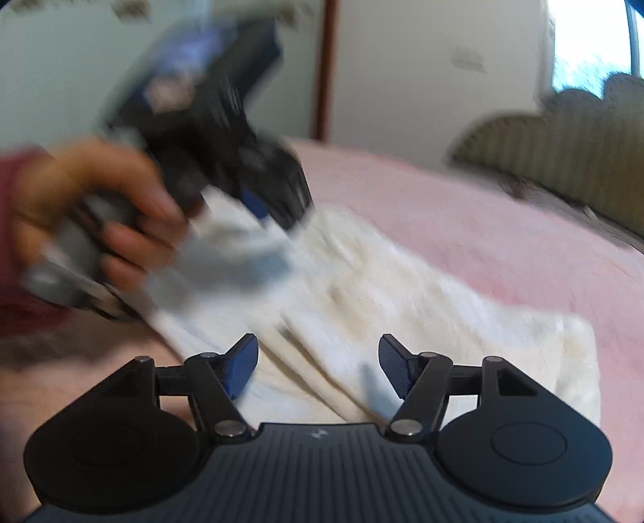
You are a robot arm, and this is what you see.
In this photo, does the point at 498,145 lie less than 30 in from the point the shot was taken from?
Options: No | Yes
No
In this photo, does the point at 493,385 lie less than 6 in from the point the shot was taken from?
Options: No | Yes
Yes
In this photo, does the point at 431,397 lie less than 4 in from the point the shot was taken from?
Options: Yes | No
Yes
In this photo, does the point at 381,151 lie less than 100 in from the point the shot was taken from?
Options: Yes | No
Yes
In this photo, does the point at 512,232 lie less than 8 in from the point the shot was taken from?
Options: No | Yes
No
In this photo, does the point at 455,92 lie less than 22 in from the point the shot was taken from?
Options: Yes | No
No
